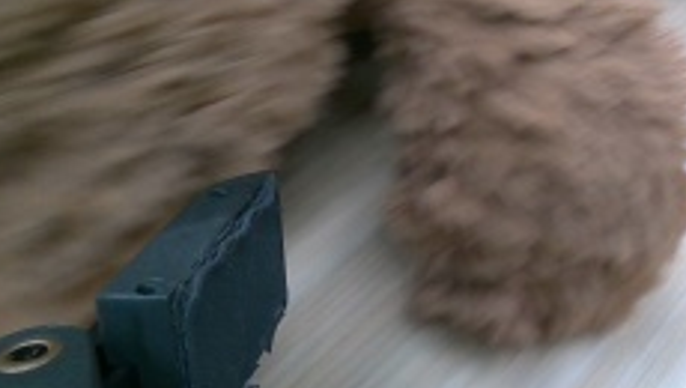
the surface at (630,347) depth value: 12.9 centimetres.
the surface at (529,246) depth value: 12.4 centimetres.
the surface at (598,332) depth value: 13.2 centimetres.
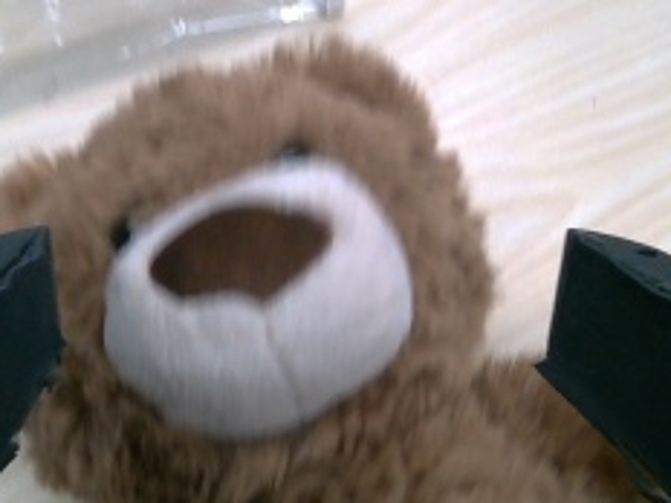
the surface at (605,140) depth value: 31.6 centimetres.
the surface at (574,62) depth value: 33.6 centimetres.
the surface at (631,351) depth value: 8.8 centimetres.
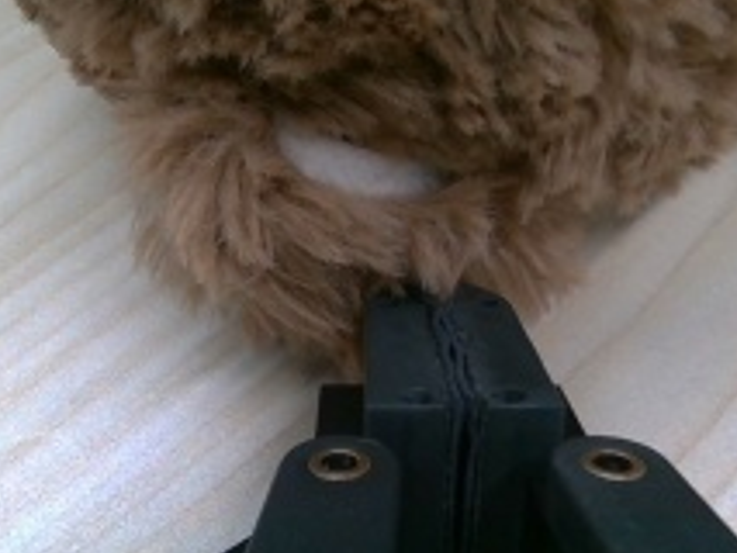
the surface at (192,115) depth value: 9.0 centimetres.
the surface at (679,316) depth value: 12.2 centimetres.
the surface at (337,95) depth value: 8.7 centimetres.
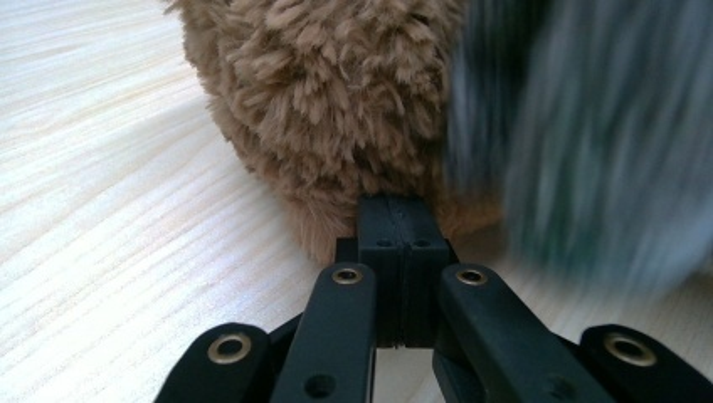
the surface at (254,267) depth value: 12.8 centimetres.
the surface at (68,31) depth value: 22.6 centimetres.
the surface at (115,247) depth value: 13.0 centimetres.
